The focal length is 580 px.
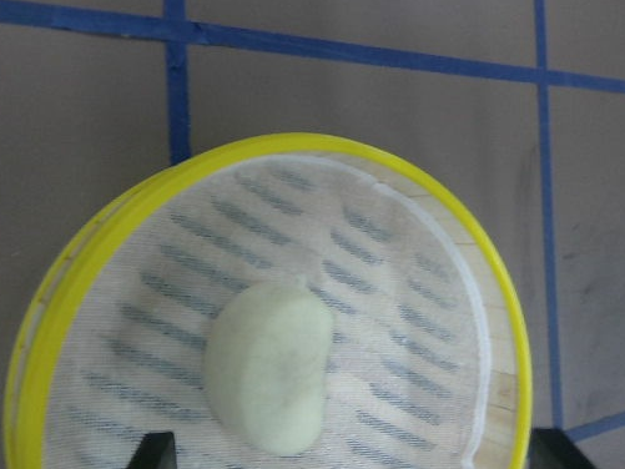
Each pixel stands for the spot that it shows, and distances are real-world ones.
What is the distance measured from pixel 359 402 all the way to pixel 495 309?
78mm

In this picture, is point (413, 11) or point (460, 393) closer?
point (460, 393)

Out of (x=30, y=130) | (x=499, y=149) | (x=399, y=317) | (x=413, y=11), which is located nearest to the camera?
(x=30, y=130)

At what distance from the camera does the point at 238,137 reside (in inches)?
10.61

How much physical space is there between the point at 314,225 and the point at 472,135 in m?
0.136

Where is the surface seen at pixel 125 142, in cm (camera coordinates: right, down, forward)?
(-7.9, -3.9, 24.4)

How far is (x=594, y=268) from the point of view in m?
0.397

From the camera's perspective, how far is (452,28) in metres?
0.334

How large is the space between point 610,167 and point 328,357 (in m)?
0.269

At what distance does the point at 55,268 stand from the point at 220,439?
0.096 m

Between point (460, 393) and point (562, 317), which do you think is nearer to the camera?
point (460, 393)

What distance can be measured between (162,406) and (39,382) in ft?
0.211

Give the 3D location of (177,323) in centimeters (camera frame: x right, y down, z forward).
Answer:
(-5.4, 3.6, 23.0)

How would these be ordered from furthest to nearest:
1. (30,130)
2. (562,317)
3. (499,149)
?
1. (562,317)
2. (499,149)
3. (30,130)

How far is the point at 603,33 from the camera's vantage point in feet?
1.323

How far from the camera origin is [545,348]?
1.221ft

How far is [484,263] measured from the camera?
266 mm

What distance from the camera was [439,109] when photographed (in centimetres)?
33.0

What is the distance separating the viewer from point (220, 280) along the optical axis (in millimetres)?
239

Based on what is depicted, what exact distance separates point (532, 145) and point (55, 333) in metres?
0.303

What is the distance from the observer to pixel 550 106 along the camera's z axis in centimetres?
37.6

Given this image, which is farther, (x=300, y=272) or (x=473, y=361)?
(x=473, y=361)

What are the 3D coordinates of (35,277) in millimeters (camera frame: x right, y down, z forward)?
(-109, 17, 226)
